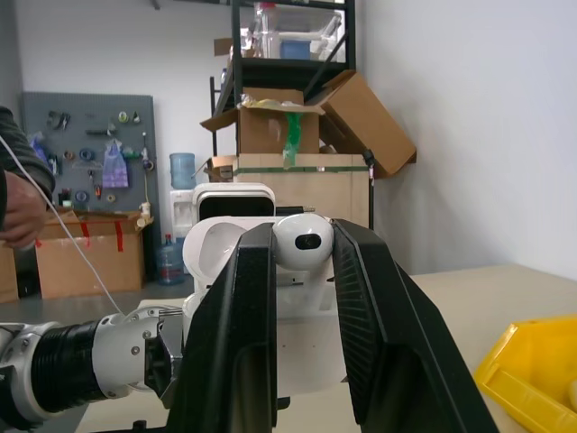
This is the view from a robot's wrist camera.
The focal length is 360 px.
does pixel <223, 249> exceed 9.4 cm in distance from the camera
Yes.
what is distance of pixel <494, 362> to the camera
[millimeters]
305 mm.
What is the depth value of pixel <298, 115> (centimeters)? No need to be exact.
101 cm.
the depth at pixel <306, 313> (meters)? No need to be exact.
0.11 m.
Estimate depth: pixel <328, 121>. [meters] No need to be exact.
1.07 m.
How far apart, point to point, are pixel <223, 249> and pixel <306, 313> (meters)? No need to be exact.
0.04 m.
